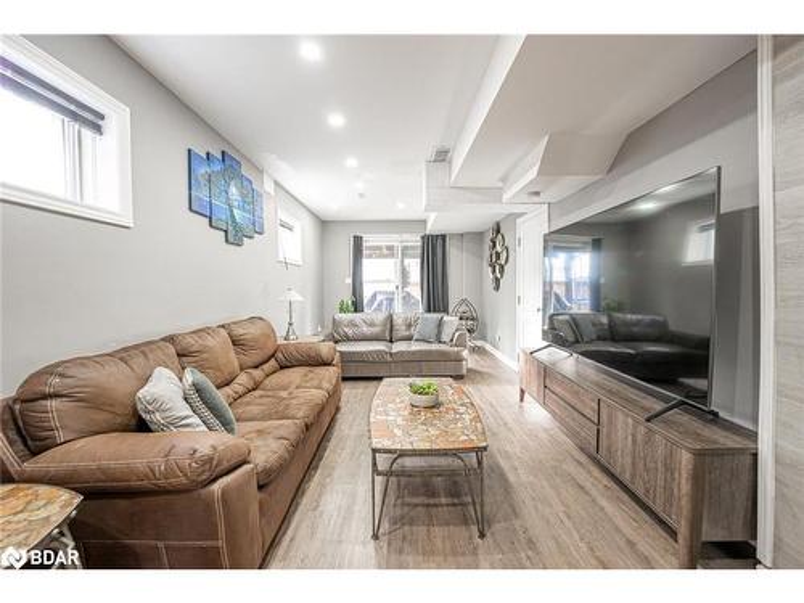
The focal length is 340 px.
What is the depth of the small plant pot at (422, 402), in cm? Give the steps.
Edges: (409, 401), (439, 401)
Physical span ~ 18.7 cm
Apparent span = 439 - 409 = 30 px
Distance from the camera = focal length * physical span / apparent span = 340 * 18.7 / 30 = 211.9 cm
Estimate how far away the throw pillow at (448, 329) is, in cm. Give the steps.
Edges: (451, 316), (447, 343)
Physical span ~ 39.4 cm
Apparent span = sqrt((451 - 447)**2 + (343 - 316)**2) = 27 px
Distance from the camera = focal length * physical span / apparent span = 340 * 39.4 / 27 = 496.1 cm
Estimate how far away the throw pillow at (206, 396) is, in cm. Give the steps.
Edges: (183, 370), (233, 434)
Physical span ~ 40.9 cm
Apparent span = sqrt((233 - 183)**2 + (434 - 370)**2) = 81 px
Distance from the camera = focal length * physical span / apparent span = 340 * 40.9 / 81 = 171.7 cm
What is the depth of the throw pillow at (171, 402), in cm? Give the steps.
Edges: (158, 366), (194, 431)
Physical span ~ 33.1 cm
Apparent span = sqrt((194 - 158)**2 + (431 - 366)**2) = 74 px
Distance from the camera = focal length * physical span / apparent span = 340 * 33.1 / 74 = 152.1 cm
